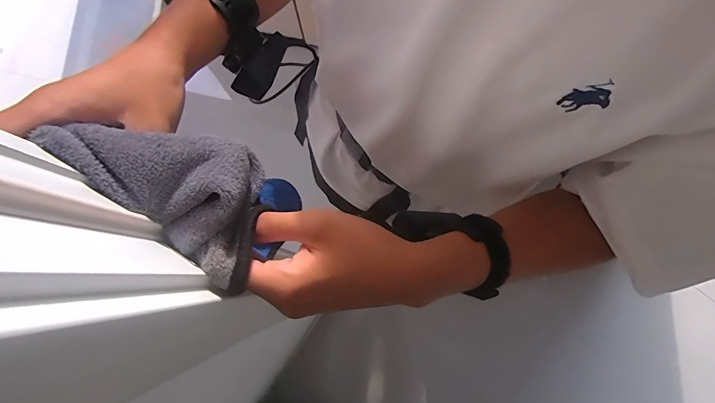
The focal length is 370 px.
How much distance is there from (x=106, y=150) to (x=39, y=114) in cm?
4.2

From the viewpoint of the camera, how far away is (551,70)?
0.663 ft

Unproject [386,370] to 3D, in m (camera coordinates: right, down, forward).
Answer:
(0.107, 0.625, 1.371)

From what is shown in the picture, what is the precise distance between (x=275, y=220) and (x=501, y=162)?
0.187 metres

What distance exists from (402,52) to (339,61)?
96 mm

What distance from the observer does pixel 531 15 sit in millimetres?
187

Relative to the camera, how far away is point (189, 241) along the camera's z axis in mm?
226

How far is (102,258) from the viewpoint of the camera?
2.439 feet

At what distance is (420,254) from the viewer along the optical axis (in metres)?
0.250

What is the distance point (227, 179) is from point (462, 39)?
16.1 cm

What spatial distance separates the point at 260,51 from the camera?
13.13 inches

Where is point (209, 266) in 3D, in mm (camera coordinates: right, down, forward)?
(-89, 39, 225)

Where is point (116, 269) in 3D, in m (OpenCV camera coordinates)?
(-0.500, 0.140, 0.771)

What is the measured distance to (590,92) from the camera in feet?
0.652

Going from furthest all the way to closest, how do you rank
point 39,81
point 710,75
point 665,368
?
1. point 39,81
2. point 665,368
3. point 710,75

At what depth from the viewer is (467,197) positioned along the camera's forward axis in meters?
0.399

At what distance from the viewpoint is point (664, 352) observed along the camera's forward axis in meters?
1.664

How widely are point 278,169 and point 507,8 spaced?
2.328ft

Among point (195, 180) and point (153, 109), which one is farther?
point (153, 109)

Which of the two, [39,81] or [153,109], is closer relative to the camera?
[153,109]

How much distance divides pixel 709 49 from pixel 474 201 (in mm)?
258

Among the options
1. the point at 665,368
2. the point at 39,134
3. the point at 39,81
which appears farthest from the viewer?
the point at 39,81

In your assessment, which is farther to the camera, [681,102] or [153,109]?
[153,109]
